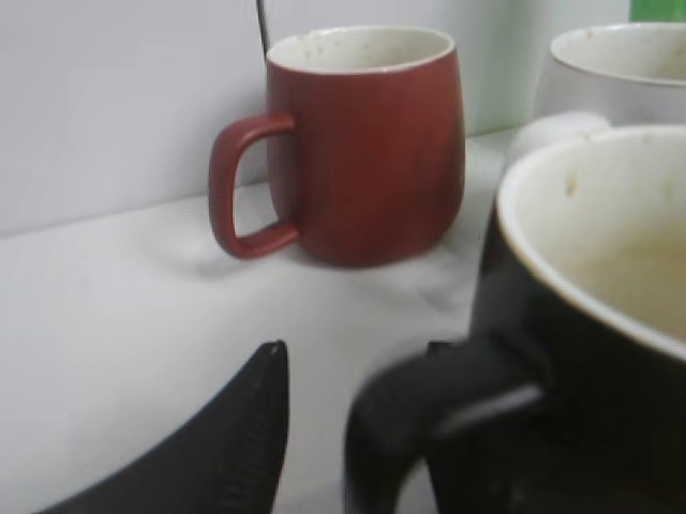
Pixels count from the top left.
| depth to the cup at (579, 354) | 73mm |
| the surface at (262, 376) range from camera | 97mm |
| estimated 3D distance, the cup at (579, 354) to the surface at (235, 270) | 177mm |
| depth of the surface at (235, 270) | 231mm |
